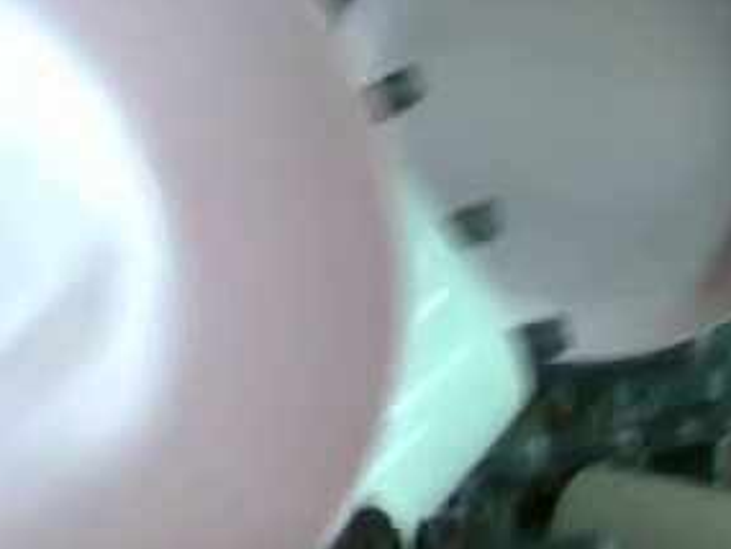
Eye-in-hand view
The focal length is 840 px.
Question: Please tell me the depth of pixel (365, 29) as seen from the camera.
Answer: 10.9 inches

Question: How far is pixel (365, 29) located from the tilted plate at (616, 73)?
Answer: 4.0 inches

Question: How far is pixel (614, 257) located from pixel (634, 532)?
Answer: 4.5 inches

